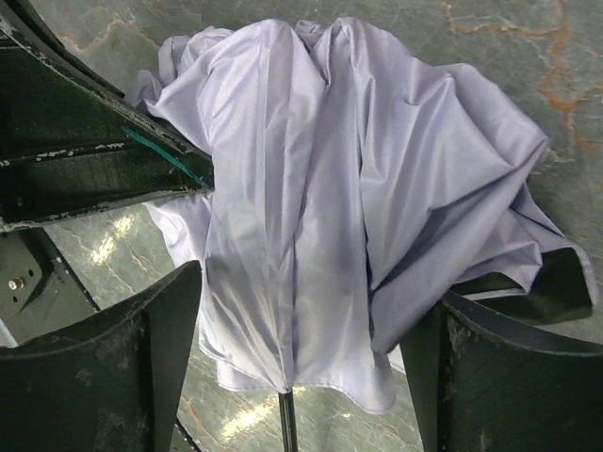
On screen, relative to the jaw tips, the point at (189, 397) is lower.
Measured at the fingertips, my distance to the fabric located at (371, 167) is 5.7 centimetres.
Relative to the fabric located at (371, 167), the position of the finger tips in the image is lower.
